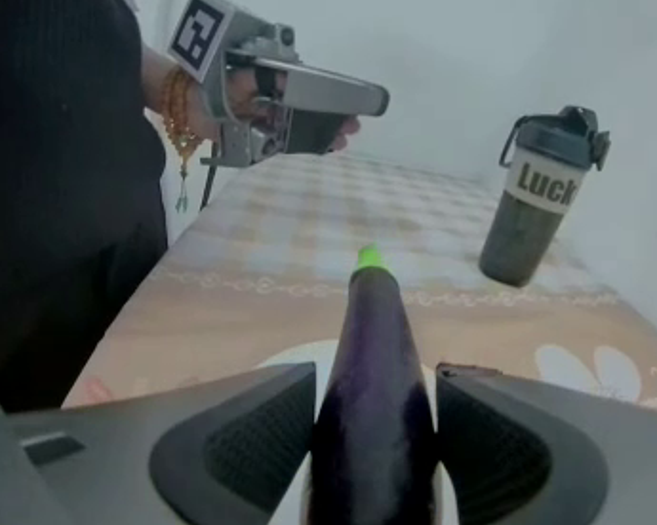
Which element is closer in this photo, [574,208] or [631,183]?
[631,183]

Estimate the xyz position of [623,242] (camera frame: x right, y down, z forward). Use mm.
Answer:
(466, -18, 316)

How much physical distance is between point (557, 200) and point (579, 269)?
0.772 feet

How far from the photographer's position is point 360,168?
2.115 feet

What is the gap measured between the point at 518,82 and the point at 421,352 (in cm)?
78.5

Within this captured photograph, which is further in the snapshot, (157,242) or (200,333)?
(157,242)

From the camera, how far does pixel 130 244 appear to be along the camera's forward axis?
25.2 cm

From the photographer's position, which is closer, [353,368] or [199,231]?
[353,368]

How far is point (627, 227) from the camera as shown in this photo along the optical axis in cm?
30.7

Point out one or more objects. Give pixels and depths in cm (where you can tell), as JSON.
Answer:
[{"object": "plate", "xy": [303, 520]}, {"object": "eggplant", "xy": [376, 390], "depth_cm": 10.7}]

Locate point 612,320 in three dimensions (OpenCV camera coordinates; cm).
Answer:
(35.9, 8.8, 26.5)

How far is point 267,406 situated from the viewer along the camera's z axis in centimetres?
8.5

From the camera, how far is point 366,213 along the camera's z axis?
435 mm

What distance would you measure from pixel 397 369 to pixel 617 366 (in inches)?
11.56

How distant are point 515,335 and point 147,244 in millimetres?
381

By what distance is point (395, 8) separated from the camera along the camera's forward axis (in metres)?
0.525

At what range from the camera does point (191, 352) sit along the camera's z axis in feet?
0.666

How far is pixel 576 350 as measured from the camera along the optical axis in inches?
8.89
